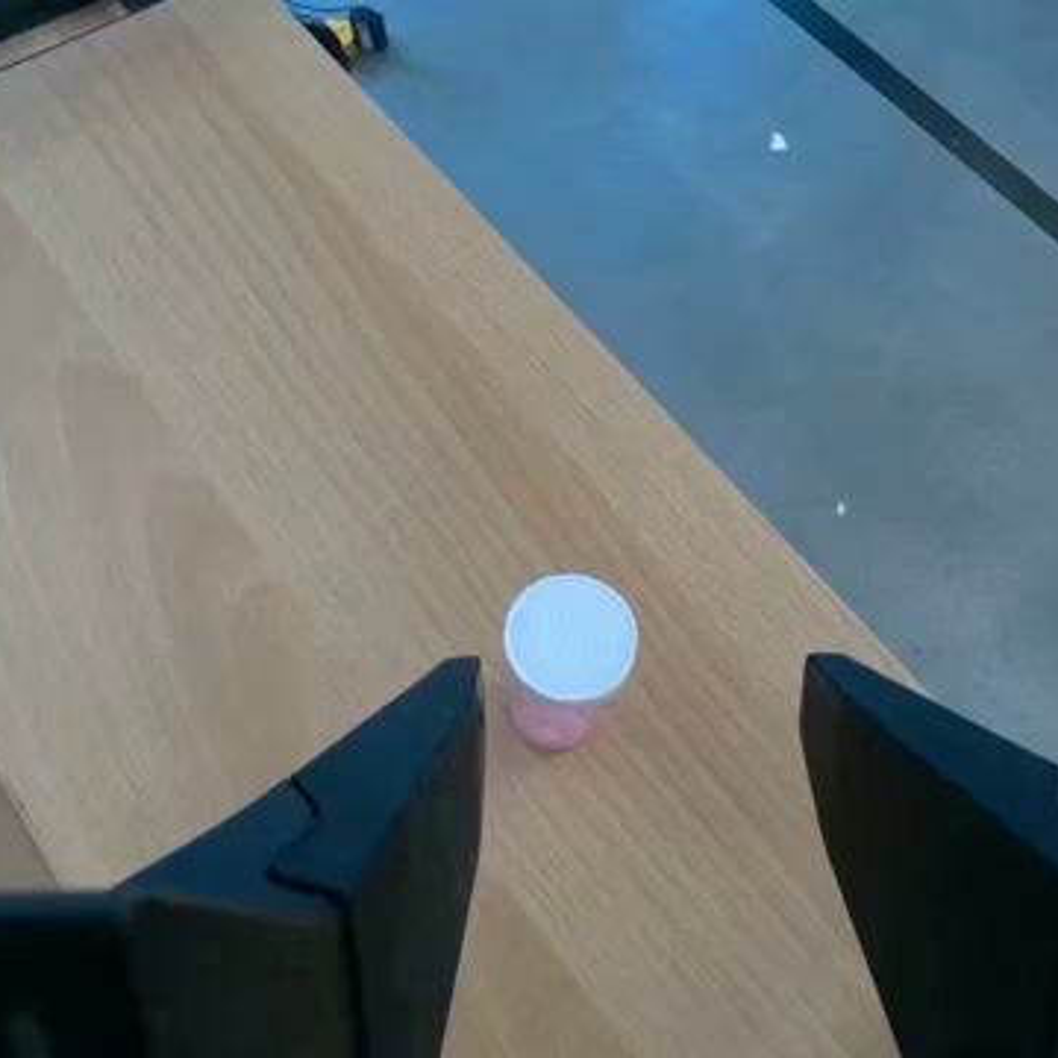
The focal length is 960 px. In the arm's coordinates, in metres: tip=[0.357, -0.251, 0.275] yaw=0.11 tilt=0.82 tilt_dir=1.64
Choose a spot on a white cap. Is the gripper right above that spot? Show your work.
White cap: pixel (571, 659)
Going straight down, the gripper lands at: (586, 855)
Error right in the picture ~ -0.007 m
Error up in the picture ~ 0.027 m
Picture right, in the arm's axes = (cos(yaw), sin(yaw)) = (cos(0.11), sin(0.11)) = (0.994, 0.110)
Picture up, in the arm's axes = (-sin(yaw), cos(yaw)) = (-0.110, 0.994)
Move = error right * picture right + error up * picture up = -0.007 * (0.994, 0.110) + 0.027 * (-0.110, 0.994) = (-0.010, 0.026) m
New position = tip + move = (0.357, -0.251) + (-0.010, 0.026) = (0.347, -0.225) m
Distance to move = sqrt((-0.010)**2 + 0.026**2) = 0.028 m
Lined up (within 0.02 m)? 0.028 >= 0.02, so no
